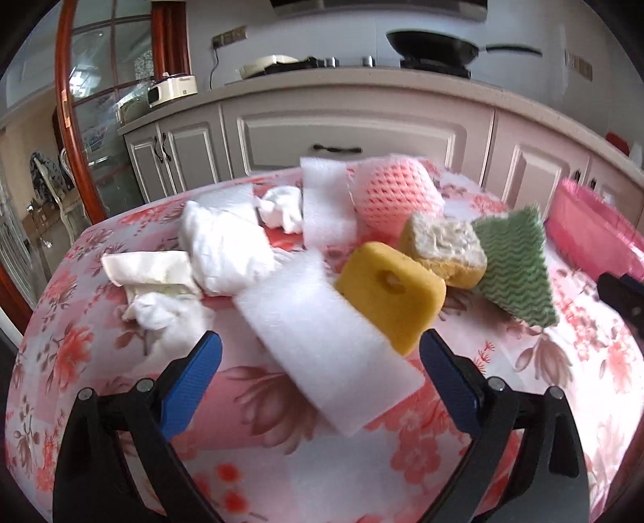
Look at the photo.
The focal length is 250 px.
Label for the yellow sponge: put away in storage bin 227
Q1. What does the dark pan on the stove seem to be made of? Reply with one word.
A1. Metal

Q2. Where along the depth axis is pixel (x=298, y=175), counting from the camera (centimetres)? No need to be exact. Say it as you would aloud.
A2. forty-one centimetres

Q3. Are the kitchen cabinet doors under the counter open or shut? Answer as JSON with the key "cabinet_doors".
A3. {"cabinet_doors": "shut"}

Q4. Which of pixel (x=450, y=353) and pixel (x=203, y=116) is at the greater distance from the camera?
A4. pixel (x=203, y=116)

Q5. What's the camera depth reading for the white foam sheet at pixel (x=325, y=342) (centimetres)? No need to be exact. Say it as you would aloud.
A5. eleven centimetres

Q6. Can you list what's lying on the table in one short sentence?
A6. There are crumpled white wads, white foam sheets, a yellow sponge, a pink mesh-textured piece, a tan and white sponge, a green wavy-textured piece and a pink basket.

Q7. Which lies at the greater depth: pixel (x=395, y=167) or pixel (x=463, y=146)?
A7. pixel (x=463, y=146)

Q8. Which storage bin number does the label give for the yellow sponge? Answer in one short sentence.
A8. The yellow sponge goes in storage bin 227.

